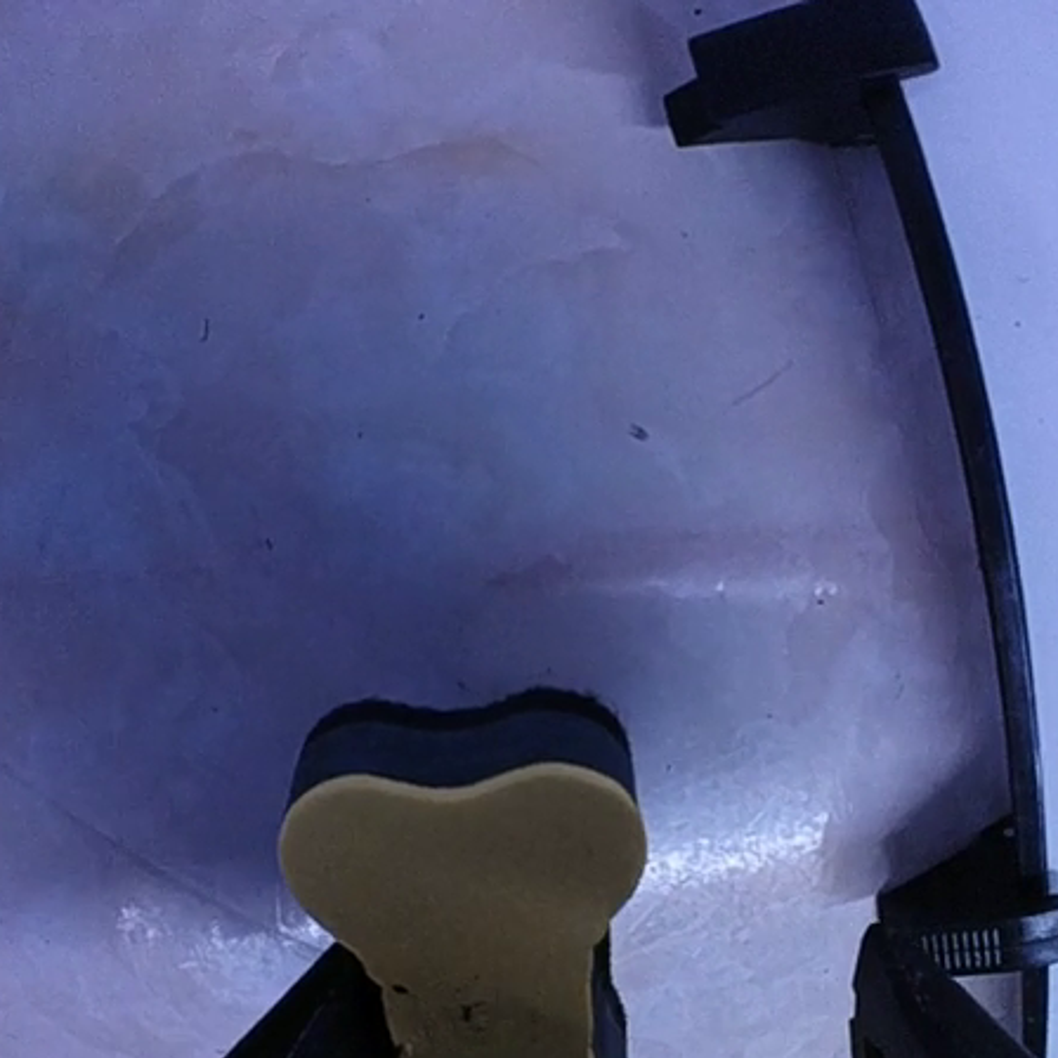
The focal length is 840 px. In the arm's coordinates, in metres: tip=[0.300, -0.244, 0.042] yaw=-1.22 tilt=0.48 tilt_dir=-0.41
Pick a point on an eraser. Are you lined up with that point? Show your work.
Eraser: pixel (471, 886)
Where the gripper would land: (619, 981)
Error right in the image: about -0.019 m
Error up in the image: about 0.022 m
Image right, in the arm's axes = (cos(yaw), sin(yaw)) = (cos(-1.22), sin(-1.22)) = (0.344, -0.939)
Image up, in the arm's axes = (-sin(yaw), cos(yaw)) = (0.939, 0.344)
Move = error right * image right + error up * image up = -0.019 * (0.344, -0.939) + 0.022 * (0.939, 0.344) = (0.014, 0.025) m
New position = tip + move = (0.300, -0.244) + (0.014, 0.025) = (0.314, -0.219) m
Length of the move = sqrt(0.014^2 + 0.025^2) = 0.029 m
Lined up (within 0.02 m)? 0.029 >= 0.02, so no
